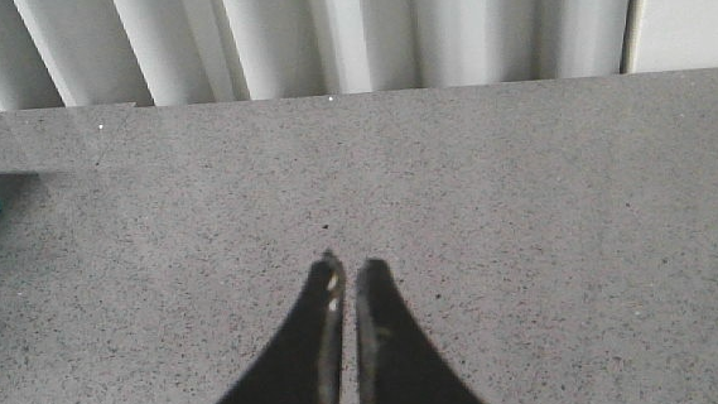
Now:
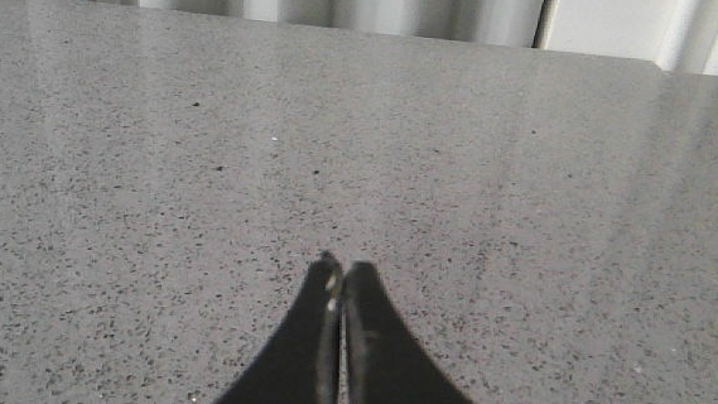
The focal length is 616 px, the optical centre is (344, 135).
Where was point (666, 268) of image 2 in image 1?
out of view
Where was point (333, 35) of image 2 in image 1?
[421, 95]
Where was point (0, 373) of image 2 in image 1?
out of view
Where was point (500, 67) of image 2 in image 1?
[588, 110]
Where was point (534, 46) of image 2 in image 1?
[621, 72]
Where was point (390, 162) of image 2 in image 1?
[498, 269]
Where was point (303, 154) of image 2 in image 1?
[422, 273]
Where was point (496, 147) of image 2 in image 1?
[592, 230]
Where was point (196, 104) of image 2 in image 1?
[324, 224]
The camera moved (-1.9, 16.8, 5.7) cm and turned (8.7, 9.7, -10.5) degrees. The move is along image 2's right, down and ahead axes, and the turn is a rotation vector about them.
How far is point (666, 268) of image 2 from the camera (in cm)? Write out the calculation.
Same point in image 1: out of view, so can't triangulate
Depth: about 33.4 cm
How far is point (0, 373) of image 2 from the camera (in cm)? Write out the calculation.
Same point in image 1: out of view, so can't triangulate
Depth: about 24.0 cm
